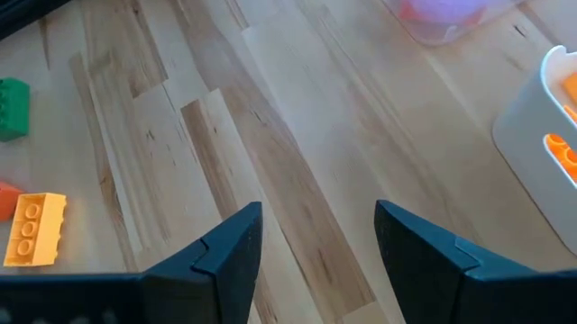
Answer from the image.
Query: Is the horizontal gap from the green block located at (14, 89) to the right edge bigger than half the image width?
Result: yes
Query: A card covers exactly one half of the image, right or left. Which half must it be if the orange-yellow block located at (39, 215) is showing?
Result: right
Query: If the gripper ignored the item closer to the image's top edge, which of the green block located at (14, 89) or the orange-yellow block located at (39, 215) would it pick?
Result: the orange-yellow block
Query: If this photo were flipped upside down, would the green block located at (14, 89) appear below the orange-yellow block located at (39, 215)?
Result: yes
